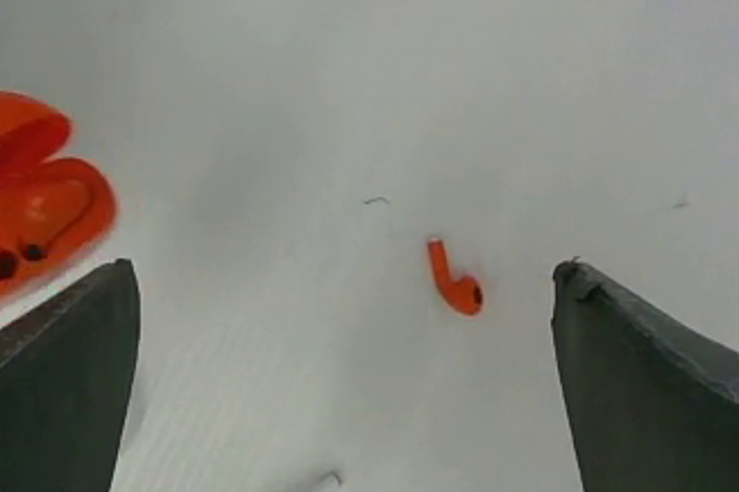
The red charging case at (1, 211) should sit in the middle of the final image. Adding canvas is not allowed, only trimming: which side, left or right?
right
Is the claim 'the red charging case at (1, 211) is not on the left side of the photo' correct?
no
